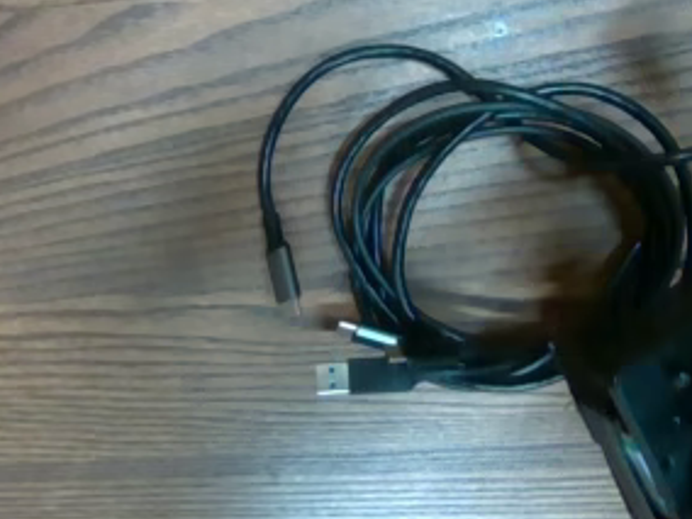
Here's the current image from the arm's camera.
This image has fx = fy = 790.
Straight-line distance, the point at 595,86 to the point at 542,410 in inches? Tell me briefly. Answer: Approximately 5.4 in.
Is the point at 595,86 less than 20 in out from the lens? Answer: yes
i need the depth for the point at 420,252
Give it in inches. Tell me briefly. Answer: 13.0 in.
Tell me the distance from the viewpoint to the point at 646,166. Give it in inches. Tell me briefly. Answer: About 12.3 in.
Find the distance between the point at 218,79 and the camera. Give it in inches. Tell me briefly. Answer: About 12.5 in.
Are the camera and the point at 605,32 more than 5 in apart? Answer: yes
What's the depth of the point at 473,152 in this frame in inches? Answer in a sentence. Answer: I'd say 12.7 in.
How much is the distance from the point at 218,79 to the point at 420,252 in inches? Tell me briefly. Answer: Just about 4.3 in.
